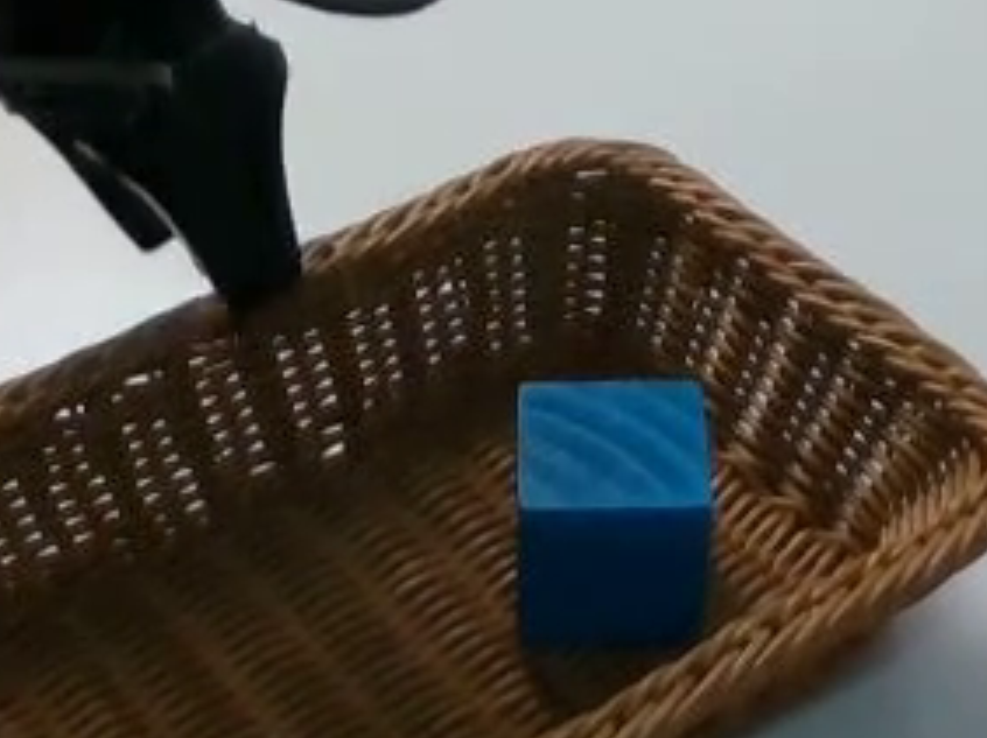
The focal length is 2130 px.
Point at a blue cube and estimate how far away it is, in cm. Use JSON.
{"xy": [614, 452], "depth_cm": 55.3}
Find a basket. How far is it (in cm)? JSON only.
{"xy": [155, 627], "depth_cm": 59.4}
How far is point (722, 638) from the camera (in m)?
0.51
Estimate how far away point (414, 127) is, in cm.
77.7
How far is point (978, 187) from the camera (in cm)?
74.1
